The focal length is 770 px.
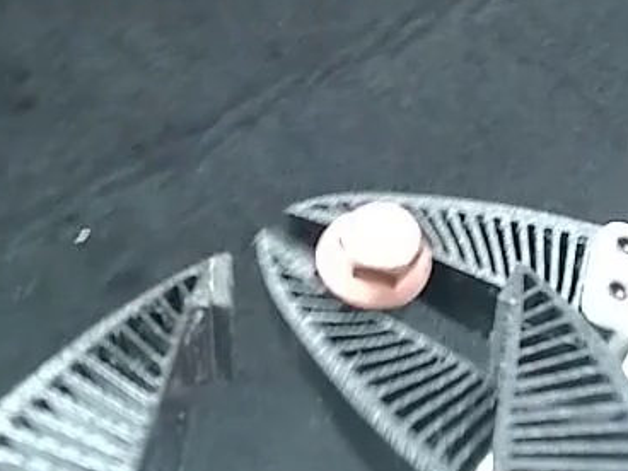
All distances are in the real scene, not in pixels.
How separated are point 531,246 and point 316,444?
0.120 meters

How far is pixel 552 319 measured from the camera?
0.120 metres

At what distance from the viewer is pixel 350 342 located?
0.449 feet

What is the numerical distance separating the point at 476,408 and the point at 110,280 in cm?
15.4

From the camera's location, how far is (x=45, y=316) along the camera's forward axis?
0.244 m

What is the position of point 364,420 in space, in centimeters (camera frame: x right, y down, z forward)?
(0.8, 3.0, 12.9)

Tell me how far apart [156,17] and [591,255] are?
195mm

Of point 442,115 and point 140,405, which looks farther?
point 442,115

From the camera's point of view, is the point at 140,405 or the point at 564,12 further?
the point at 564,12

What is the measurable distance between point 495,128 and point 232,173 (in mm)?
102

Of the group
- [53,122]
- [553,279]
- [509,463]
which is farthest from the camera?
[53,122]

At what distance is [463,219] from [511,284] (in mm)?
28

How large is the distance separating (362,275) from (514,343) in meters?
0.038

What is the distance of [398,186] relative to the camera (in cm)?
27.7

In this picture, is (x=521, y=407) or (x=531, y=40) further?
(x=531, y=40)

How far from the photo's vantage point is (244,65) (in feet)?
0.922

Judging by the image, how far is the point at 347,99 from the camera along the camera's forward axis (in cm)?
28.4

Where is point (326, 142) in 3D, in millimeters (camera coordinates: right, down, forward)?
(5, -34, 277)

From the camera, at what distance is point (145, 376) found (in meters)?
0.097

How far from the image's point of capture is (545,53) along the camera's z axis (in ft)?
1.004

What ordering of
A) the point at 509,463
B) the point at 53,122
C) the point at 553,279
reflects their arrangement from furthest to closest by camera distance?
the point at 53,122, the point at 553,279, the point at 509,463

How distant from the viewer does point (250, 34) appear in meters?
0.285

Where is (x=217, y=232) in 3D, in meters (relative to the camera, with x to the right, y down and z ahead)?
(-0.033, -0.001, 0.261)
